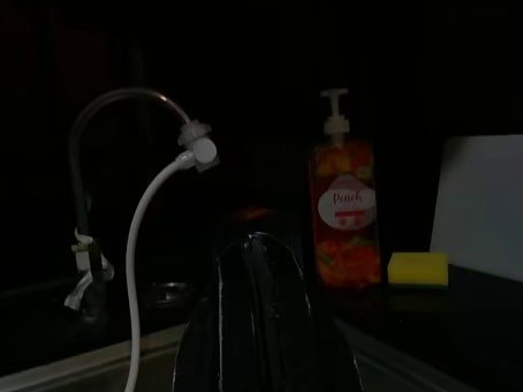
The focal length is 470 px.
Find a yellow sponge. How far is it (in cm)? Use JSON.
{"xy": [418, 270], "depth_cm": 62.4}
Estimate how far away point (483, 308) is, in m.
0.55
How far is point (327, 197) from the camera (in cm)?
63.4
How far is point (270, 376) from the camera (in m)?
0.07
